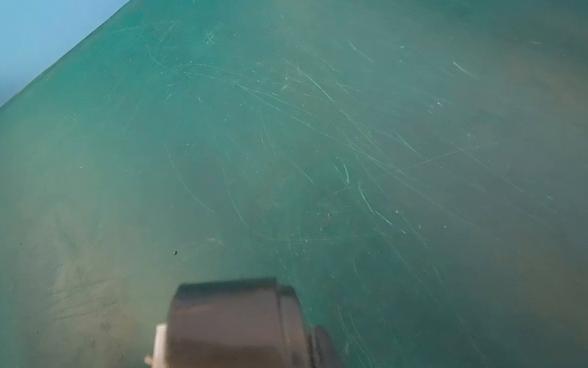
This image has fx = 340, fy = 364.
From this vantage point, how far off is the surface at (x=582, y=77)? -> 240 millimeters
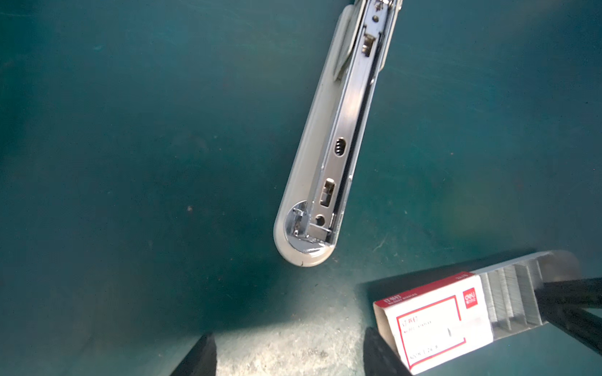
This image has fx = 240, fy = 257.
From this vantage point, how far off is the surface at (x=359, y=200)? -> 154 millimeters
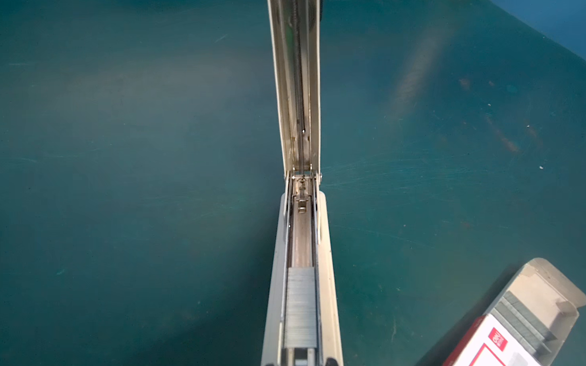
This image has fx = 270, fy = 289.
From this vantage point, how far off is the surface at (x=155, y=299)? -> 142 millimeters
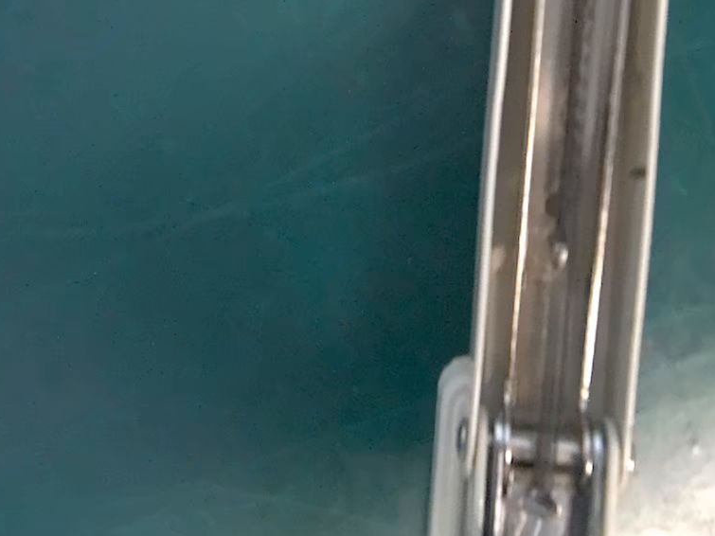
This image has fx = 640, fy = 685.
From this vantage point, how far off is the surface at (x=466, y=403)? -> 116 millimeters
